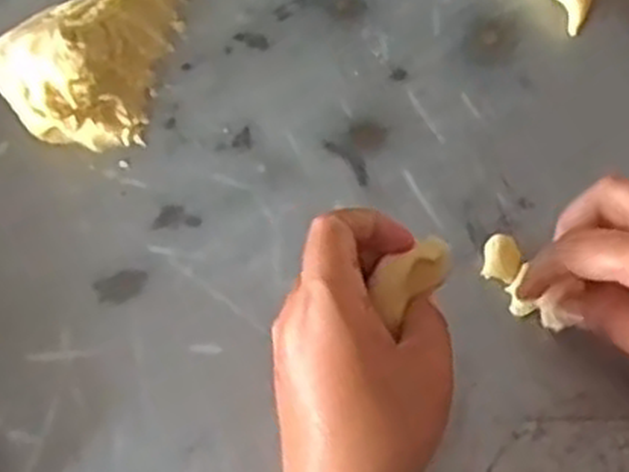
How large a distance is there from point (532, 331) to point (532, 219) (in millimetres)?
61

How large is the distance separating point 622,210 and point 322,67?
0.647 ft

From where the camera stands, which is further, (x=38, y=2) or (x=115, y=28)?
(x=38, y=2)

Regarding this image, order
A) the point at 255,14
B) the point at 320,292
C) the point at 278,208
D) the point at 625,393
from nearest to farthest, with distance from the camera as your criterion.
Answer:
the point at 320,292, the point at 625,393, the point at 278,208, the point at 255,14

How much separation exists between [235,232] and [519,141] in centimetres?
16.0

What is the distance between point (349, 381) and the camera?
348 millimetres

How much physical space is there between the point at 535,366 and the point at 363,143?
0.150m

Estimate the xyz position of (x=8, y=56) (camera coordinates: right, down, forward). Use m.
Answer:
(-0.168, -0.098, 0.498)

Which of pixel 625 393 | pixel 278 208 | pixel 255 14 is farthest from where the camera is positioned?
pixel 255 14

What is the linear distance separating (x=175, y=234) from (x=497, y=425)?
0.191m

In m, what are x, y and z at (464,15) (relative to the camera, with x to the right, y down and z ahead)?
(0.087, -0.127, 0.510)

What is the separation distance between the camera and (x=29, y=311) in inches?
18.23

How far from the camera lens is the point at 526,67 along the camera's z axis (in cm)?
49.3

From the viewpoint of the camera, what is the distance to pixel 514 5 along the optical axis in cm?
51.0

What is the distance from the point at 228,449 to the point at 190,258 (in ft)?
0.325

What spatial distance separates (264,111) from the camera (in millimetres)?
499

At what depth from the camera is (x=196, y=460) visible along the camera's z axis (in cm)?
43.7

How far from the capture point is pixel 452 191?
471 mm

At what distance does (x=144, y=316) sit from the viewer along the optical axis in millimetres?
459

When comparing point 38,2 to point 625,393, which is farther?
point 38,2

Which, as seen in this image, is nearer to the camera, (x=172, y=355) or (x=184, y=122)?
(x=172, y=355)

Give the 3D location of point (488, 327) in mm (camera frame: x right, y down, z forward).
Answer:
(87, 45, 442)

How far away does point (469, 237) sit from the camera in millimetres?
462
